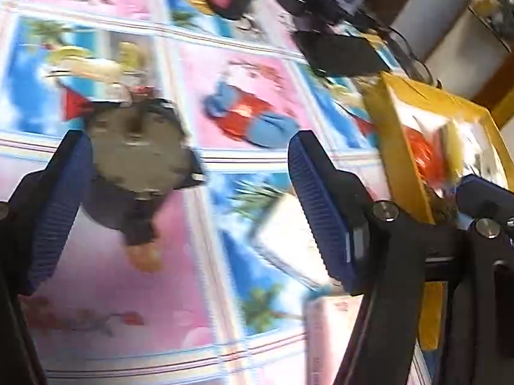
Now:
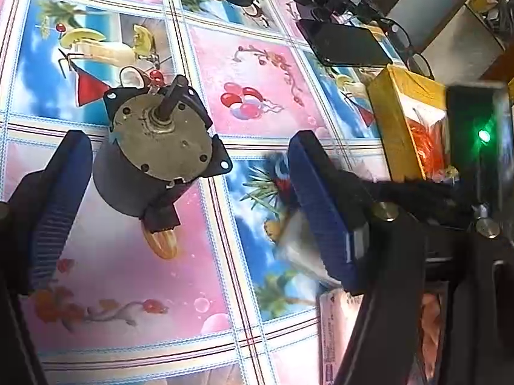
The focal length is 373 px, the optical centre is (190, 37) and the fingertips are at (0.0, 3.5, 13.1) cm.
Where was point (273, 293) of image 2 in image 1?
[258, 307]
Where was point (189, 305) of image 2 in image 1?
[170, 318]
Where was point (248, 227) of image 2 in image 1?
[234, 240]
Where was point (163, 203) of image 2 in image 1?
[141, 215]
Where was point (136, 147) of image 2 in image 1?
[110, 159]
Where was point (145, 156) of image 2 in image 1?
[119, 168]
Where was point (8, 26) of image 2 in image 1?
out of view
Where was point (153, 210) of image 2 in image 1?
[132, 222]
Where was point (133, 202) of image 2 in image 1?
[110, 214]
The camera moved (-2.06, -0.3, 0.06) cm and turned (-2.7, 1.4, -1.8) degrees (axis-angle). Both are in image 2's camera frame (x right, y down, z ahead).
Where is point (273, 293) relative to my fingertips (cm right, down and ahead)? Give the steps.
In image 1: (258, 307)
Lens distortion: too large to triangulate
Depth by eye: about 19.9 cm
Right of the camera: about 5.4 cm
Down from the camera: about 16.8 cm
From the fingertips = (right, down, depth) - fingertips = (5.4, 16.8, 19.9) - (0.0, 3.5, 13.1) = (5.4, 13.3, 6.8) cm
Between the fingers? no
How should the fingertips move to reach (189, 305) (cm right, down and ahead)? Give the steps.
In image 1: (170, 318)
Lens distortion: too large to triangulate
Depth by eye: about 17.6 cm
Right of the camera: about -0.1 cm
Down from the camera: about 15.6 cm
From the fingertips = (right, down, depth) - fingertips = (-0.1, 15.6, 17.6) - (0.0, 3.5, 13.1) = (-0.1, 12.1, 4.5) cm
Between the fingers? no
